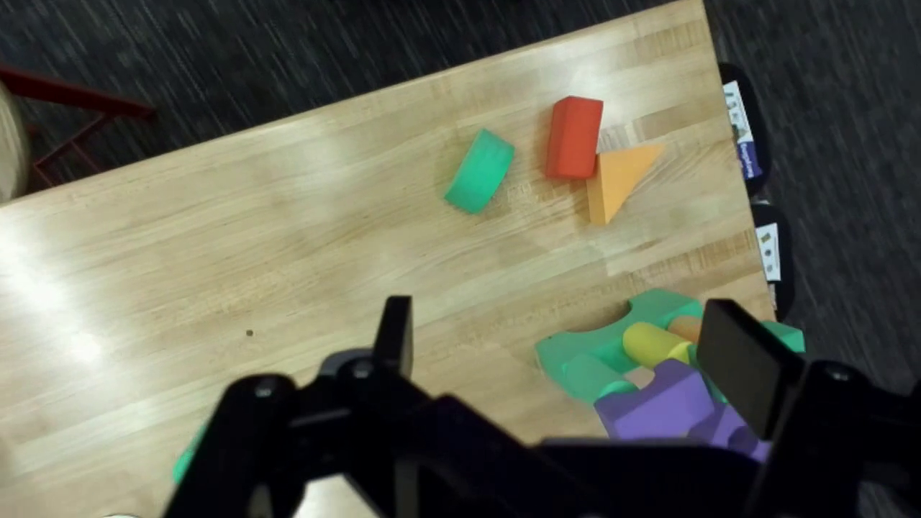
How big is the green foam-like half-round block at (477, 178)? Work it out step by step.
True size ≈ 7.6 cm
Edge pixels: (461, 208), (500, 138)
Size in the image = √((500 - 461)² + (208 - 138)²) = 80 px
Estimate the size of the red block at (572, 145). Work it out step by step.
True size ≈ 7.7 cm
Edge pixels: (568, 178), (579, 97)
Size in the image = √((579 - 568)² + (178 - 97)²) = 82 px
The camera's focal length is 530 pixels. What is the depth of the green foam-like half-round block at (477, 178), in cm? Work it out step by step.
Depth = focal length · true size / size in the image = 530 · 7.6 / 80 = 50.4 cm
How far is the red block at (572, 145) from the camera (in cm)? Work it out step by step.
Depth = focal length · true size / size in the image = 530 · 7.7 / 82 = 49.8 cm
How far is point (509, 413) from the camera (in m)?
0.575
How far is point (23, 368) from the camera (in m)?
0.477
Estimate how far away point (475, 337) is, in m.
0.556
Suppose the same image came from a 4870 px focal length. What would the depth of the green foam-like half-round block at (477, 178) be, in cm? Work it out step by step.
Depth = focal length · true size / size in the image = 4870 · 7.6 / 80 = 462.6 cm
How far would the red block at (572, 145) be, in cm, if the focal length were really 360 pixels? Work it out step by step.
Depth = focal length · true size / size in the image = 360 · 7.7 / 82 = 33.8 cm
